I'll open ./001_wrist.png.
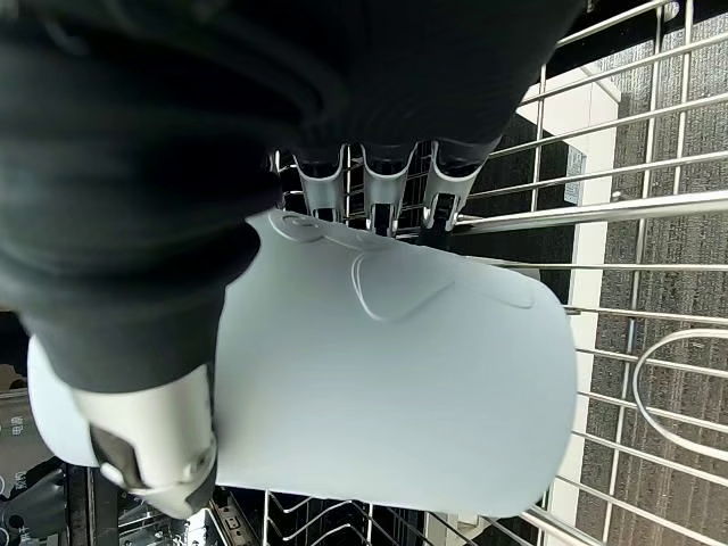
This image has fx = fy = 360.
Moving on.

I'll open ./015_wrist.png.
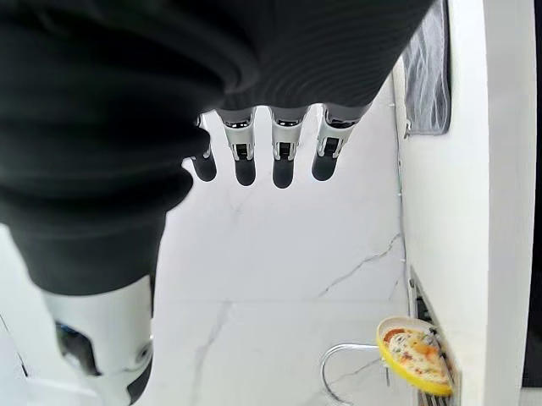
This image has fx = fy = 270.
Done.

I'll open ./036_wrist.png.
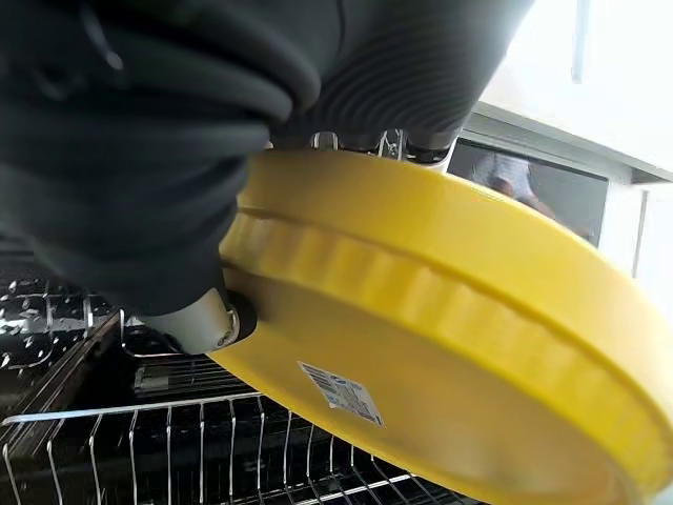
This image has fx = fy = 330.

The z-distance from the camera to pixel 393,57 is 64 mm.
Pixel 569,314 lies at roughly 72 mm from the camera.
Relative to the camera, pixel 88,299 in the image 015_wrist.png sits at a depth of 62 mm.
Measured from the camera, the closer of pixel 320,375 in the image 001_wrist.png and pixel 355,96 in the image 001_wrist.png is pixel 355,96 in the image 001_wrist.png.
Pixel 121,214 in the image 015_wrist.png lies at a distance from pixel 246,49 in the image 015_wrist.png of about 48 mm.
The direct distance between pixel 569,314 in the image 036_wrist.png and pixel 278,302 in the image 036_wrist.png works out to 72 mm.
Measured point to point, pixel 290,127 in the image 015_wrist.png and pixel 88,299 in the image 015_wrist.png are 120 mm apart.
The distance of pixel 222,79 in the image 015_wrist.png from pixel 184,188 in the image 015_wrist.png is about 29 mm.
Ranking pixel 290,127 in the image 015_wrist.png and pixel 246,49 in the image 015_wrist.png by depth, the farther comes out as pixel 290,127 in the image 015_wrist.png.
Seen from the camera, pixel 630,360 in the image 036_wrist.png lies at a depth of 73 mm.
